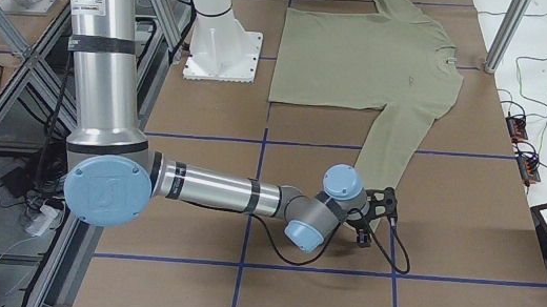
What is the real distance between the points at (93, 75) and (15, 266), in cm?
168.9
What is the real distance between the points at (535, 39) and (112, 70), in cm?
175.2
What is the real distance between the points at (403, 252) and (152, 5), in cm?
110.8
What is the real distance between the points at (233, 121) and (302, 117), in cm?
23.2
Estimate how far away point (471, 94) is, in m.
1.385
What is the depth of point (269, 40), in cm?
154.9
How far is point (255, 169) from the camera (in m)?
1.193
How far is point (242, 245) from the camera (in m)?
1.054
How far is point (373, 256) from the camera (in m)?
1.037
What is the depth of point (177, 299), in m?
0.974
